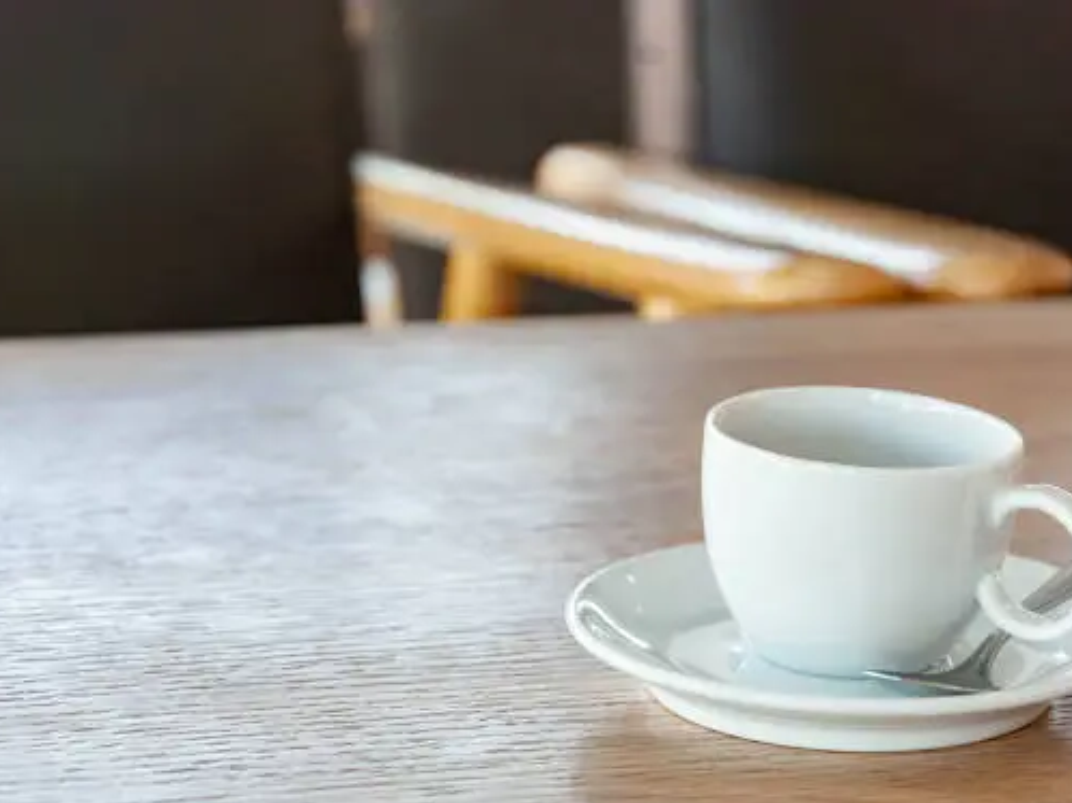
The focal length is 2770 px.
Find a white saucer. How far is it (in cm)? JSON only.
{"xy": [821, 711], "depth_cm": 67.0}
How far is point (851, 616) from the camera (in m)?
0.698
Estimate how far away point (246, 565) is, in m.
0.838
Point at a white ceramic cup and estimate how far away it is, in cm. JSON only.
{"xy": [875, 526], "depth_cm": 68.7}
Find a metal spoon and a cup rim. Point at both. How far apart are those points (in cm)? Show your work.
Metal spoon: at (999, 638), depth ≈ 73.1 cm
Cup rim: at (862, 468), depth ≈ 70.2 cm
Offset in the image plane ≈ 6.0 cm
Depth offset = 73.1 − 70.2 = 2.9 cm
Distance = √(offset in the image plane² + depth offset²) = √(6.0² + 2.9²) = 6.7 cm
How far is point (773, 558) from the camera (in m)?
0.703
